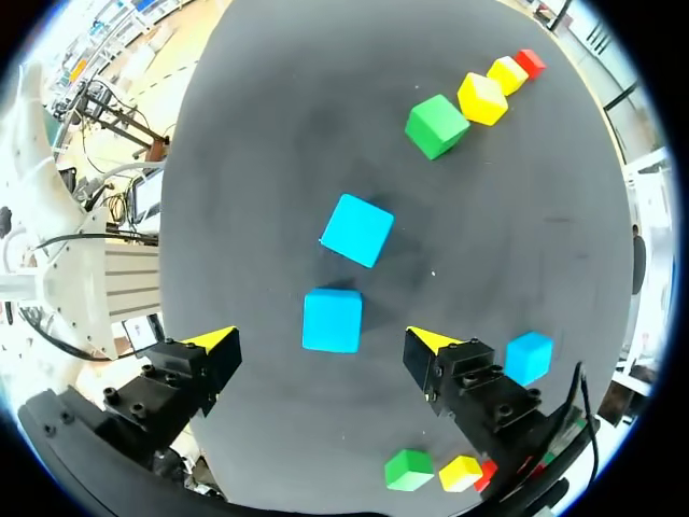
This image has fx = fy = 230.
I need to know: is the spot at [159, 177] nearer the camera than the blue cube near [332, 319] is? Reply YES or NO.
NO
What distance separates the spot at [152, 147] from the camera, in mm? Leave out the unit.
1013
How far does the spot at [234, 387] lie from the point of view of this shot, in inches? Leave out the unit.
6.0
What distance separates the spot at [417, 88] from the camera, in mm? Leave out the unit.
144
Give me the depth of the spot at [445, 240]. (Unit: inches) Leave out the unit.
5.4
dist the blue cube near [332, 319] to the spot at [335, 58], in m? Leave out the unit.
0.215
